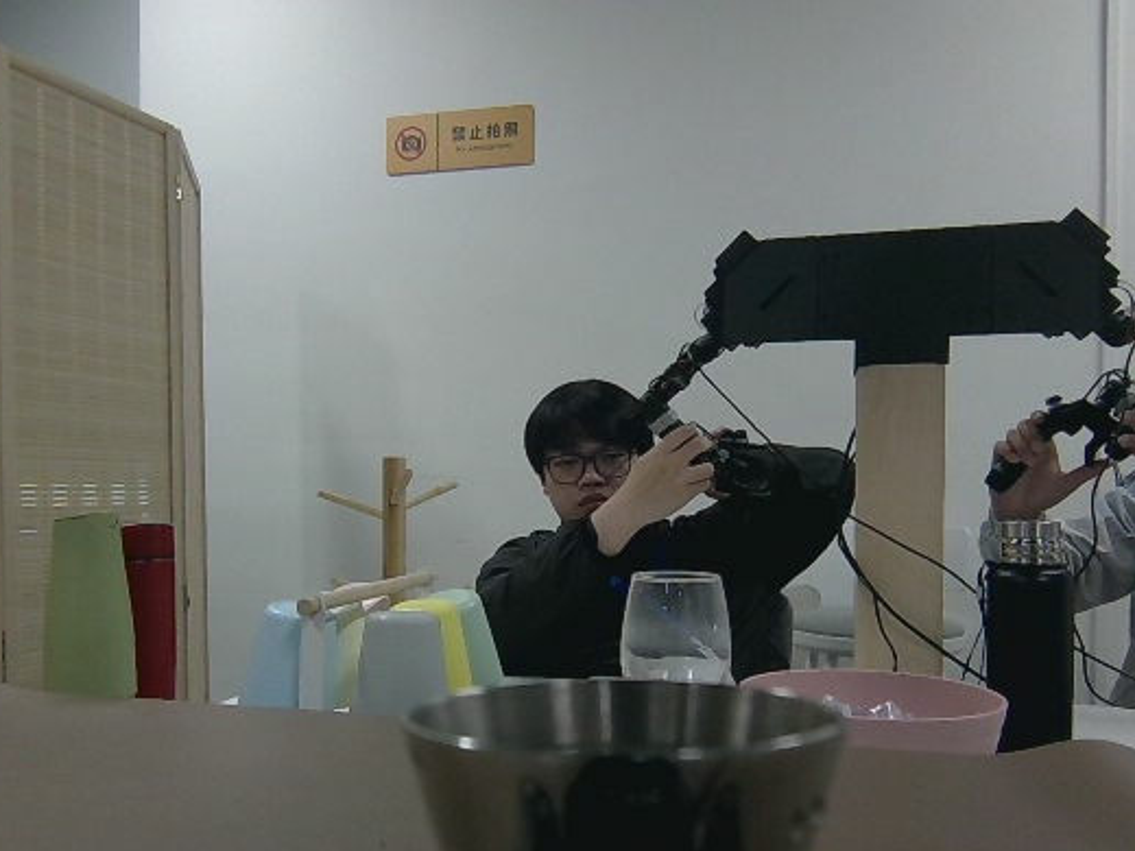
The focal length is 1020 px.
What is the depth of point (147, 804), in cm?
49.7
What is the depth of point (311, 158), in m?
2.70
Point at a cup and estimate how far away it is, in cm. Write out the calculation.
Position in the image: (673, 638)
Endpoints: (623, 627), (727, 627)
Apparent span = 727 - 623 = 104 px
Actual span ~ 7.2 cm
Depth = focal length * actual span / apparent span = 1020 * 7.2 / 104 = 70.6 cm
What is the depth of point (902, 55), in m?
2.34
